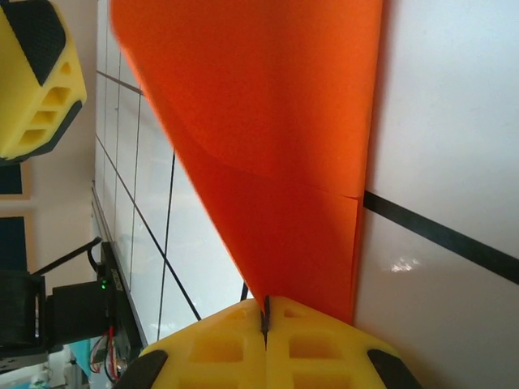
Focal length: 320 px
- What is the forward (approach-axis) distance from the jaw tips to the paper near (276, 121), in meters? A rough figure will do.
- 0.01 meters.
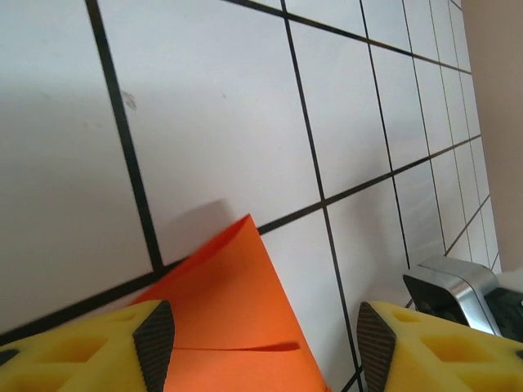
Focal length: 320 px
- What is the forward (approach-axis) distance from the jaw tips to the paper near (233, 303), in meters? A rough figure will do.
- 0.02 meters.
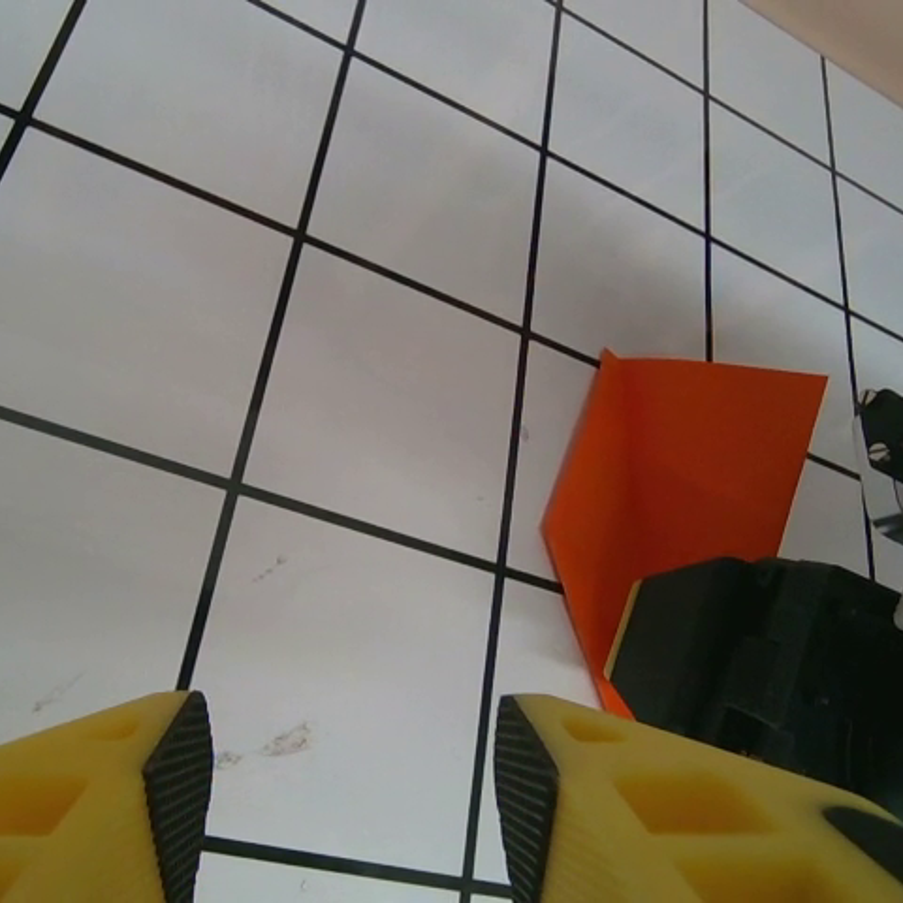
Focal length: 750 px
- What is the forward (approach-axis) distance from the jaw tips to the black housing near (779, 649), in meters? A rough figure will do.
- 0.07 meters.
